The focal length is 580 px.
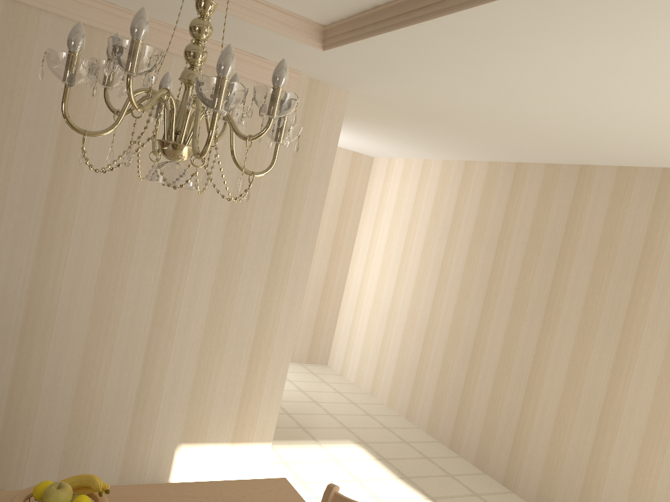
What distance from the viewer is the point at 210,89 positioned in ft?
3.36

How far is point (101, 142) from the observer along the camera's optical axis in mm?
2933

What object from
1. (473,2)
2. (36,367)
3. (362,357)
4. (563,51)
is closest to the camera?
(473,2)

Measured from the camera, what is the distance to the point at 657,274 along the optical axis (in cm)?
368

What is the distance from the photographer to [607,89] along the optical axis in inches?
96.8

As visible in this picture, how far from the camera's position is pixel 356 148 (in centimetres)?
627

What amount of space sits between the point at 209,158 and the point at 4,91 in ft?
6.02

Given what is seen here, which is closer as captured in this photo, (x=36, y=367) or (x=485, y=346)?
(x=36, y=367)

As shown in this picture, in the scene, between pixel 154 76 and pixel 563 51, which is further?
pixel 563 51

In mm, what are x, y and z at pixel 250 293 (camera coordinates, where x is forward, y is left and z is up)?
(3464, 506, -252)

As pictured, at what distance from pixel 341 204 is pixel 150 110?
17.0 ft

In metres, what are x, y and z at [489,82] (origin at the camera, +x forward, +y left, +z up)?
(2.73, -0.72, 0.79)

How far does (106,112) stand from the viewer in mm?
2925

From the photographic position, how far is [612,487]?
3706 mm

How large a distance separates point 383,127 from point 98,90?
233 cm

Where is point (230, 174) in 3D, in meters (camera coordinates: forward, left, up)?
(3.29, 0.59, 0.44)

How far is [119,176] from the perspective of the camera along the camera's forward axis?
300 cm

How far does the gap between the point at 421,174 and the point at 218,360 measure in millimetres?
3260

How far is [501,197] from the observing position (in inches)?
194

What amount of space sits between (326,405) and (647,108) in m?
3.78

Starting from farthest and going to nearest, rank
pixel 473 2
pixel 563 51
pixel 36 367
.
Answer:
pixel 36 367
pixel 563 51
pixel 473 2

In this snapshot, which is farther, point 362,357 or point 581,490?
point 362,357

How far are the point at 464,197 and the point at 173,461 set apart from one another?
3340mm
